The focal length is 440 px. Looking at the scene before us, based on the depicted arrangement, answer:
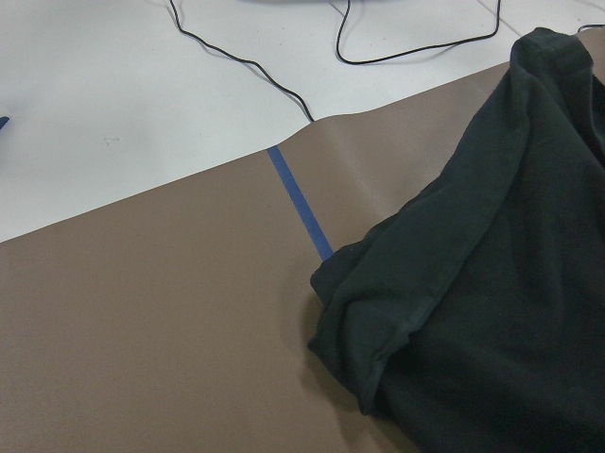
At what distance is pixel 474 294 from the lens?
0.28m

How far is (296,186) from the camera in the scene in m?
0.36

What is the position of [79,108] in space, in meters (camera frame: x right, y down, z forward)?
(-0.304, -0.165, 0.598)

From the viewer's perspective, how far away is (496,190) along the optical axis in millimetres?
281

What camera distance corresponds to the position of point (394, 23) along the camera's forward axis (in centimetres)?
64.8

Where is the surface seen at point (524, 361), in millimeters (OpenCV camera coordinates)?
(133, 80, 264)

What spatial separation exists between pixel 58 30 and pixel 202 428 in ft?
2.31

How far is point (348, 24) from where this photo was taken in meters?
0.66

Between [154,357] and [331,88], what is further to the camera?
[331,88]

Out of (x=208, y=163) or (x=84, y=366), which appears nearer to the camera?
(x=84, y=366)

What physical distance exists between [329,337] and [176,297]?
0.392ft

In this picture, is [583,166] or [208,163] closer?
[583,166]

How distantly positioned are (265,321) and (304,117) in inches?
12.89

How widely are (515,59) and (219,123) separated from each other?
352 millimetres

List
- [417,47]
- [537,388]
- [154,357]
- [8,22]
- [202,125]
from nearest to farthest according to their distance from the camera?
[537,388] < [154,357] < [202,125] < [417,47] < [8,22]

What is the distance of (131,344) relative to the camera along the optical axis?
0.997 ft

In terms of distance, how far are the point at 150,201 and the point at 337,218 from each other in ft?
0.51

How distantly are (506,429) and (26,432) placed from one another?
294 millimetres

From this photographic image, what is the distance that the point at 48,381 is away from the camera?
0.29m

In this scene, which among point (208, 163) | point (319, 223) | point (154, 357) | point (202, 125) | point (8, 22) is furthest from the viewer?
point (8, 22)

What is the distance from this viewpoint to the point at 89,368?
29.8 cm

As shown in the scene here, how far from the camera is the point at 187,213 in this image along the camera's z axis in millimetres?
359

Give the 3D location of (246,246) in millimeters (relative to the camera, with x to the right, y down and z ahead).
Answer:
(-44, 14, 338)
